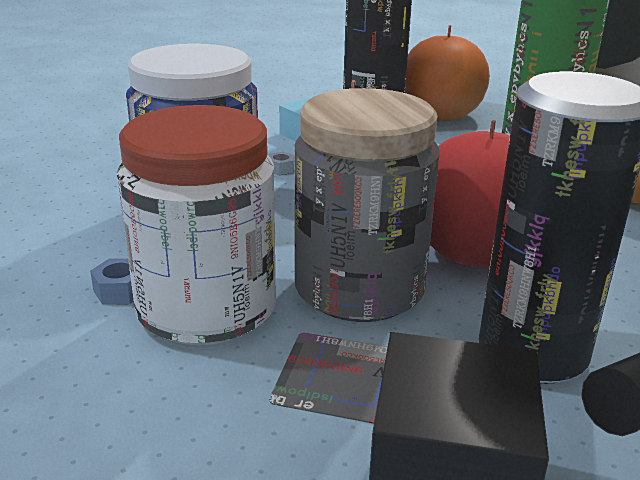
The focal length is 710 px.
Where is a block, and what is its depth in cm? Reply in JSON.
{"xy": [458, 412], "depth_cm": 23.6}
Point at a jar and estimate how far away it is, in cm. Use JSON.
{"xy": [364, 202], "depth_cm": 33.2}
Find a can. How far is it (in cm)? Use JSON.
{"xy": [561, 217], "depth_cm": 28.7}
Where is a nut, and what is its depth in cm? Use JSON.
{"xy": [110, 286], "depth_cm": 37.6}
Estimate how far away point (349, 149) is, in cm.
32.3
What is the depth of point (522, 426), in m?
0.231
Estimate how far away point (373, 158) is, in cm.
32.4
